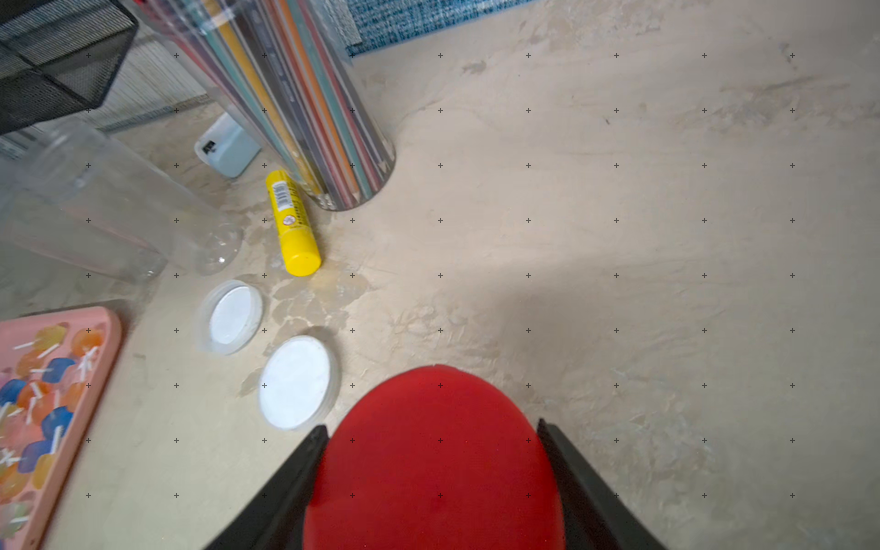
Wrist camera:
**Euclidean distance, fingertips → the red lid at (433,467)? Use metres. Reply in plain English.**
0.022 m from the fingertips.

